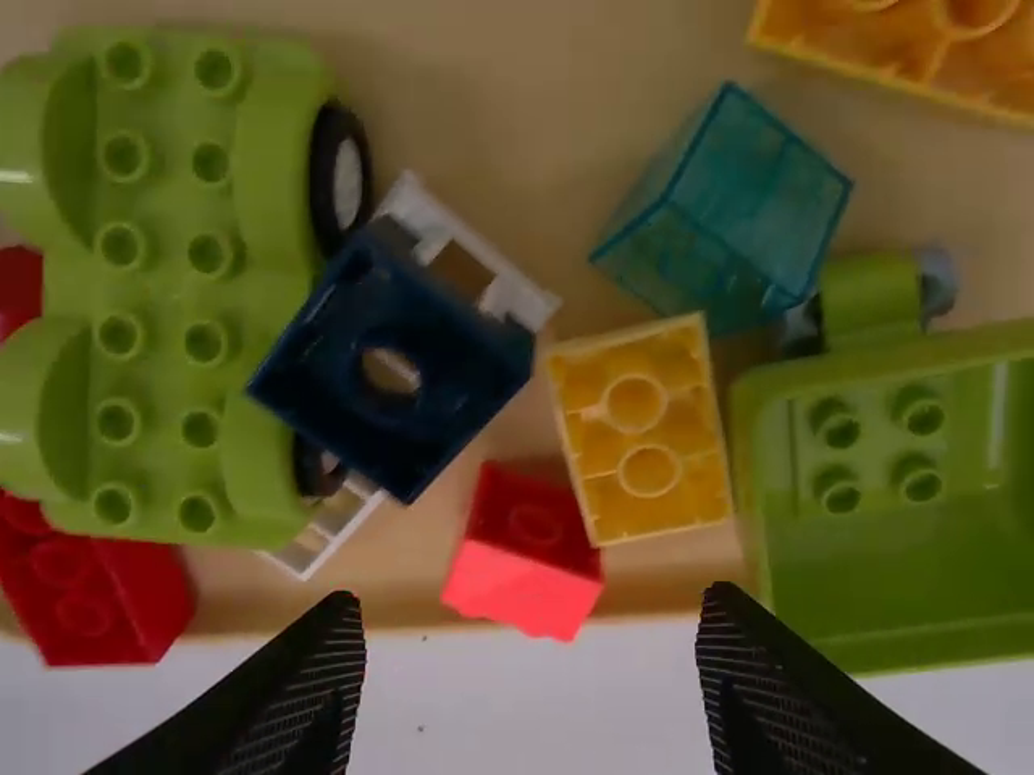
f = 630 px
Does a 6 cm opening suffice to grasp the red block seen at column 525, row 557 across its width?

yes

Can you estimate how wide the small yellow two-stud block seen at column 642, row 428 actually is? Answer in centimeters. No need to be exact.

3

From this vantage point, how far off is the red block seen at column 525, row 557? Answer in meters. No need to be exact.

0.13

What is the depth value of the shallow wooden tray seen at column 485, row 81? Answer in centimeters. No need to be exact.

13

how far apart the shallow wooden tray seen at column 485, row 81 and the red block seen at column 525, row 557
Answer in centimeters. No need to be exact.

10

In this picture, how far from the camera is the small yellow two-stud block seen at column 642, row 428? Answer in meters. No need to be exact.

0.13

